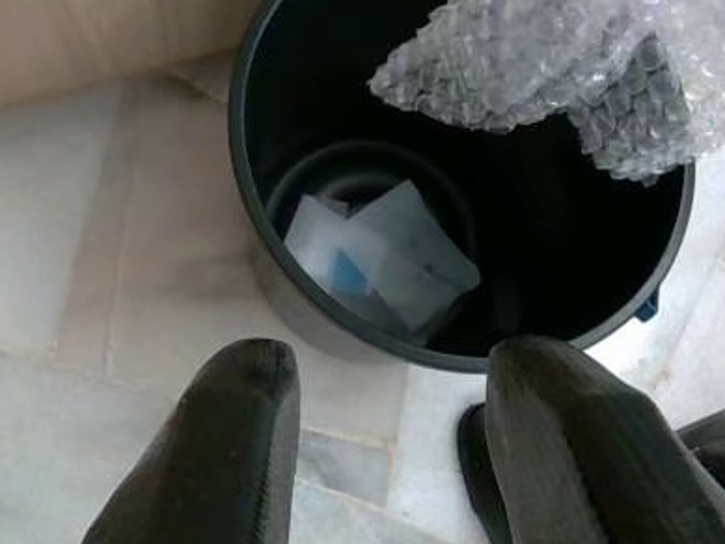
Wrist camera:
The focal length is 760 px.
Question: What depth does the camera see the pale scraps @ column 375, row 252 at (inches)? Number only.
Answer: 28.0

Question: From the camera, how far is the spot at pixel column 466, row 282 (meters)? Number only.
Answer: 0.723

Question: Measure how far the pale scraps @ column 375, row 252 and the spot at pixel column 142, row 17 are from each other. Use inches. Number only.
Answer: 11.3

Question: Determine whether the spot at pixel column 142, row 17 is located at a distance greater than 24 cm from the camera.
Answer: Yes

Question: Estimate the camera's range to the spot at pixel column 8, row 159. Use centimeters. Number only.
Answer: 67.5

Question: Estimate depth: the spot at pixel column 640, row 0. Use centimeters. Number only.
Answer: 23.4

